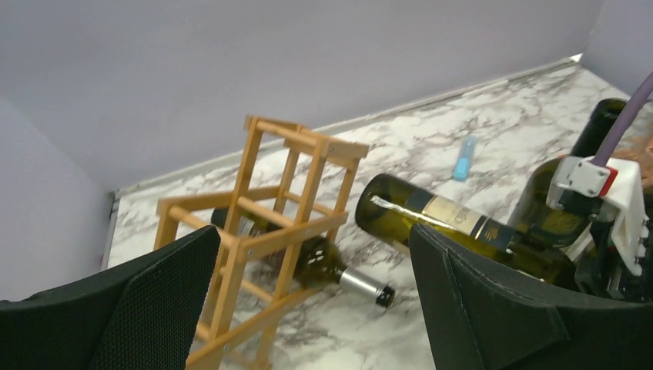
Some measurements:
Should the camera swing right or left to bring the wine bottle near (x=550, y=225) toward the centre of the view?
right
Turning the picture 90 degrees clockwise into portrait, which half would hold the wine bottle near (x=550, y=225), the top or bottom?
bottom
